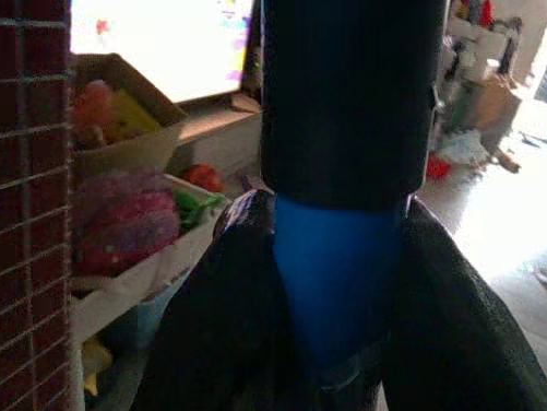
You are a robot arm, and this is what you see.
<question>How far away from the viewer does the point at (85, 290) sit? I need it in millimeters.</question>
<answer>I'd estimate 737 mm.</answer>
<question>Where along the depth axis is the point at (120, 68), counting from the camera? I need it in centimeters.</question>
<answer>It's 103.0 cm away.</answer>
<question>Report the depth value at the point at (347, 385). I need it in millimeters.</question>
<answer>The point at (347, 385) sits about 73 mm away.</answer>
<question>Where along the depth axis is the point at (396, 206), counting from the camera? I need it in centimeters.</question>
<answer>6.4 cm, roughly.</answer>
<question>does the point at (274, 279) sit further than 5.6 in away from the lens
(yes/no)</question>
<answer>No.</answer>
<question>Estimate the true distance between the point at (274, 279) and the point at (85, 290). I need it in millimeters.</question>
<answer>Straight line: 746 mm.</answer>
